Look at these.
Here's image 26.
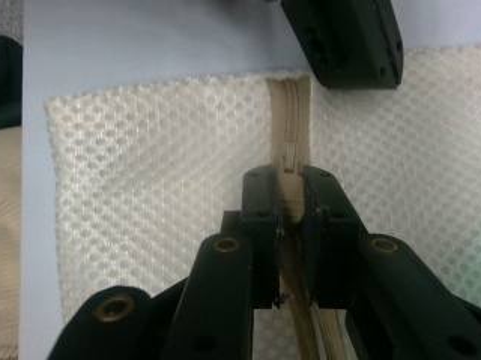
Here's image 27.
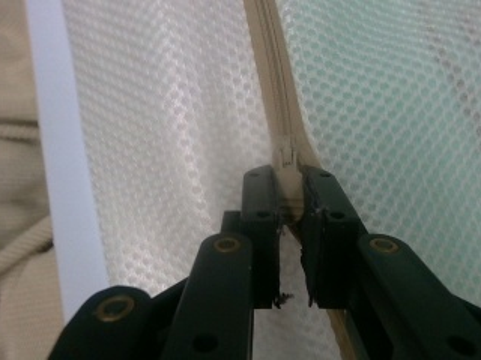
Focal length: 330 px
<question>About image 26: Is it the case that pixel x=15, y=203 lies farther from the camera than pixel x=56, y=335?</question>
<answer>Yes</answer>
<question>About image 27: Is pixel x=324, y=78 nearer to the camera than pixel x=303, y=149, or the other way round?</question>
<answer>Pixel x=303, y=149</answer>
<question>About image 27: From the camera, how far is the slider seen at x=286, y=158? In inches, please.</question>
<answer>4.0 in</answer>
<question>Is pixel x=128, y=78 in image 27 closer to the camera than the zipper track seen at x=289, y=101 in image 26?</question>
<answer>No</answer>
